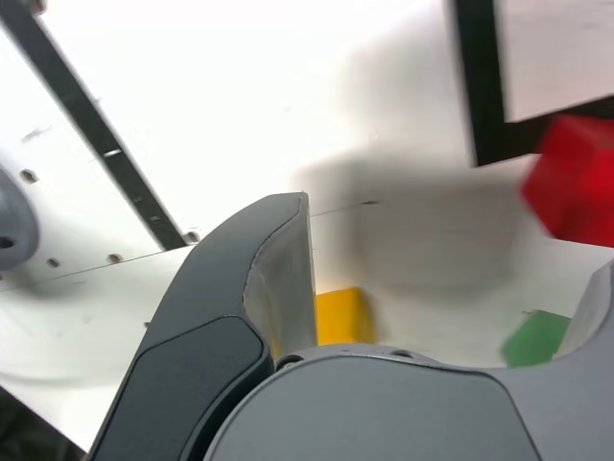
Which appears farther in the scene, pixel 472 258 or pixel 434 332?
pixel 434 332

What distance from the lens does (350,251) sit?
221 millimetres

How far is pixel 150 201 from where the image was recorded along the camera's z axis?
22.1 cm

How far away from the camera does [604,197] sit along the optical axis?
0.141m

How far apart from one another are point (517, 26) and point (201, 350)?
165 mm

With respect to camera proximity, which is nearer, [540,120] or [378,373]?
[378,373]

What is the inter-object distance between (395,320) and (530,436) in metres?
0.204

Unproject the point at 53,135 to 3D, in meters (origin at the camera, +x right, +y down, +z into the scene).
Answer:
(-0.138, -0.052, 0.204)

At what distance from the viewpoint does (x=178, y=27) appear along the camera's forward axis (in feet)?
0.539

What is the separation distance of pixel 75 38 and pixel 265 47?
9.1 cm

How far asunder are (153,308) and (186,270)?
210mm

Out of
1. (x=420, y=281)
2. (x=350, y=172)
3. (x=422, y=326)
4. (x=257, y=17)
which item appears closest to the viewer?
(x=257, y=17)

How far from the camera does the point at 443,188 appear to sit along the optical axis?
190 millimetres

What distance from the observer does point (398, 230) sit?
0.208 m

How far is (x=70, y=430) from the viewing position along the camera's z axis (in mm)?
421

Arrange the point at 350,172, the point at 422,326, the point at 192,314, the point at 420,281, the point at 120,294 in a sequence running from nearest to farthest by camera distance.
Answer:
the point at 192,314, the point at 350,172, the point at 420,281, the point at 422,326, the point at 120,294

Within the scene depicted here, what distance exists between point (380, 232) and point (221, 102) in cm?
10.9

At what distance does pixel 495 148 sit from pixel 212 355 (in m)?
0.163

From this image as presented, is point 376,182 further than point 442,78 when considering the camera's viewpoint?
Yes

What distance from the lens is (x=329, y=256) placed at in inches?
8.89

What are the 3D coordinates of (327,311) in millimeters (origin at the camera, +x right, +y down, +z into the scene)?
(14, 49, 230)

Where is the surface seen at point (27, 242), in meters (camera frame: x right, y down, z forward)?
(-0.181, 0.008, 0.242)

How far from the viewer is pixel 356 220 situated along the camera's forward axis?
0.208 meters
